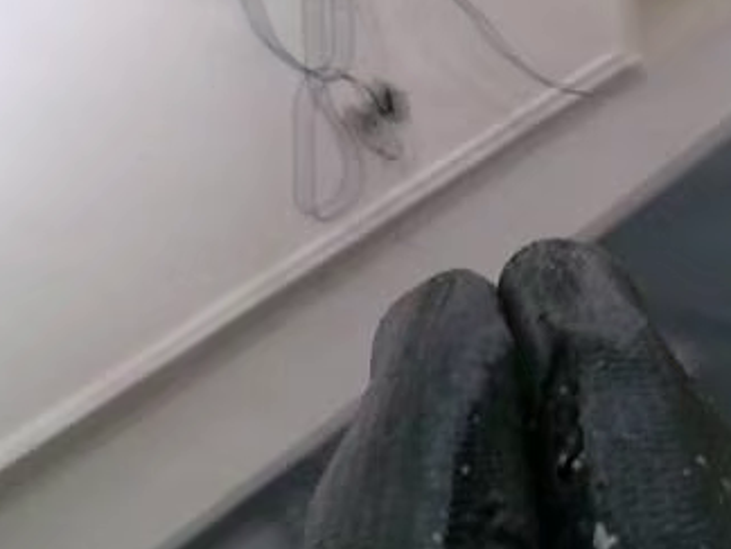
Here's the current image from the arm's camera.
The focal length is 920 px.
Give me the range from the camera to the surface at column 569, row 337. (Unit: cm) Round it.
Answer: 8
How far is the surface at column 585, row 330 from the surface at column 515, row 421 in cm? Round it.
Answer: 1
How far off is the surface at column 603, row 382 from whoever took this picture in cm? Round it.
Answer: 7
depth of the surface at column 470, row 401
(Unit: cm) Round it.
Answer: 7
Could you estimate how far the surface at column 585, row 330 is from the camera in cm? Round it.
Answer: 8
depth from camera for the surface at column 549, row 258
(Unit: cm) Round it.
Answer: 9
